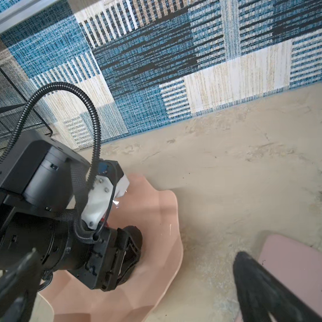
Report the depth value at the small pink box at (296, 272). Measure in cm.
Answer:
25.4 centimeters from the camera.
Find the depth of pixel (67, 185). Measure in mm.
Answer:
About 181 millimeters from the camera.
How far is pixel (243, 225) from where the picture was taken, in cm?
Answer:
About 33.8 centimeters from the camera.
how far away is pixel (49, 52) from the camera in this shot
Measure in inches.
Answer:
Maybe 19.3 inches.
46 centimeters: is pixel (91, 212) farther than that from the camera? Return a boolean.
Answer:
False
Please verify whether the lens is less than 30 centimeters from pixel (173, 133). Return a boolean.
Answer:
False
